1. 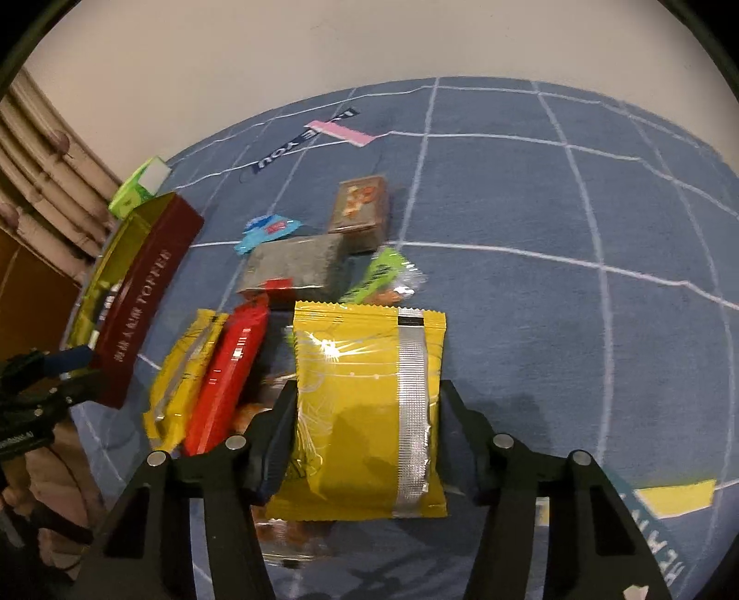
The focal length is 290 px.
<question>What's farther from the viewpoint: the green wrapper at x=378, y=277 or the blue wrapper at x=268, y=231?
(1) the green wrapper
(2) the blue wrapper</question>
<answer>2</answer>
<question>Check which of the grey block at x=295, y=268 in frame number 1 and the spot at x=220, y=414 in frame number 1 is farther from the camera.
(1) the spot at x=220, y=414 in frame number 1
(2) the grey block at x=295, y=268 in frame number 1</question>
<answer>2</answer>
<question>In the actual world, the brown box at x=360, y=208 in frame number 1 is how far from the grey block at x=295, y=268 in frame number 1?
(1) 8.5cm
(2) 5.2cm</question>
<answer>2</answer>
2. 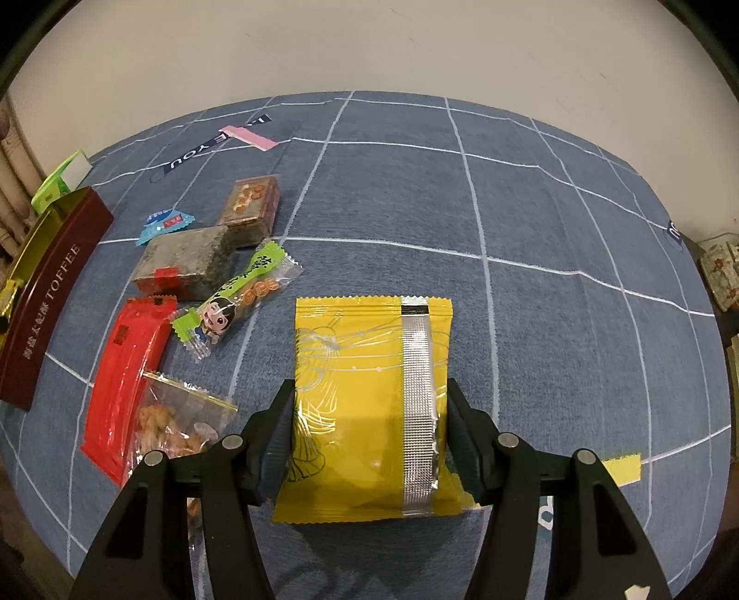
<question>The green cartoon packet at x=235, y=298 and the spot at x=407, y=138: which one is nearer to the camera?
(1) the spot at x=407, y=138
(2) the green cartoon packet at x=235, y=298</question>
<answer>2</answer>
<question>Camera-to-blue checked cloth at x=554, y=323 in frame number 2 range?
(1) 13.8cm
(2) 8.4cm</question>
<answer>1</answer>
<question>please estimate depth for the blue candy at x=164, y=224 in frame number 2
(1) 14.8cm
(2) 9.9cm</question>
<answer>1</answer>
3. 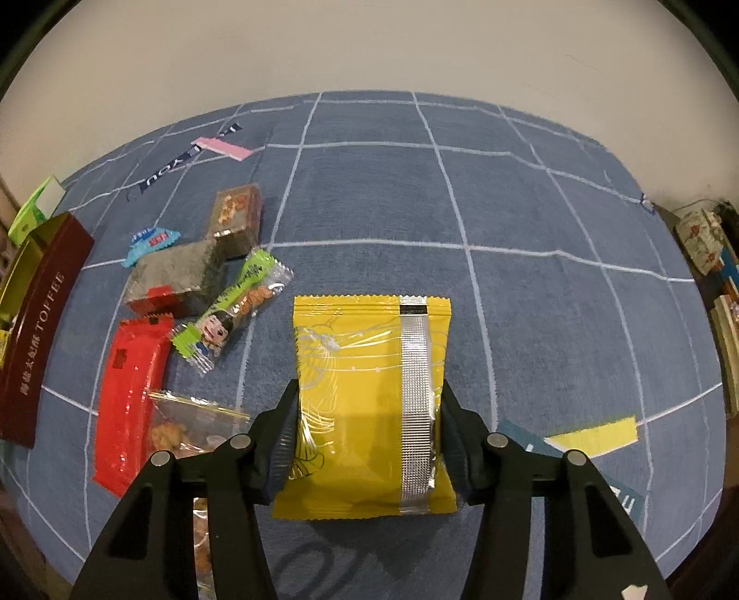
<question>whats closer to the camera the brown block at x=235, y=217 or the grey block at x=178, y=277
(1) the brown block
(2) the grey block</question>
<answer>2</answer>
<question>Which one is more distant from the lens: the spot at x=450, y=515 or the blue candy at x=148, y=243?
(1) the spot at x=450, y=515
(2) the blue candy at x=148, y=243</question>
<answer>2</answer>
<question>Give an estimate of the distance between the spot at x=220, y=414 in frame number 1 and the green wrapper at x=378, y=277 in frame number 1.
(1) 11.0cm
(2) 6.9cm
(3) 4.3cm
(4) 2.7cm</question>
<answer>1</answer>
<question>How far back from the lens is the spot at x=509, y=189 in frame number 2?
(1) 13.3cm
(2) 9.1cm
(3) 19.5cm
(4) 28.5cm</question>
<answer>3</answer>
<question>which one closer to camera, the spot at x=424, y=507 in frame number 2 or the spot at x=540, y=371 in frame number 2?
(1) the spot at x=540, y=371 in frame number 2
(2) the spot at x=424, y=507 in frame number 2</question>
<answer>2</answer>
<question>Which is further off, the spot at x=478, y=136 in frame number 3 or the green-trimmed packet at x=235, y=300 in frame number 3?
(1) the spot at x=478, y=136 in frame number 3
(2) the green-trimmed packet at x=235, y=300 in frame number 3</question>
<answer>1</answer>
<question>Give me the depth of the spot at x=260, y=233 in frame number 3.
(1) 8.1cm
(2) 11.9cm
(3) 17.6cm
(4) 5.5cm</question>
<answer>3</answer>
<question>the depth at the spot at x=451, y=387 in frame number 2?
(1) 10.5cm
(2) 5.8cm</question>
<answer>1</answer>
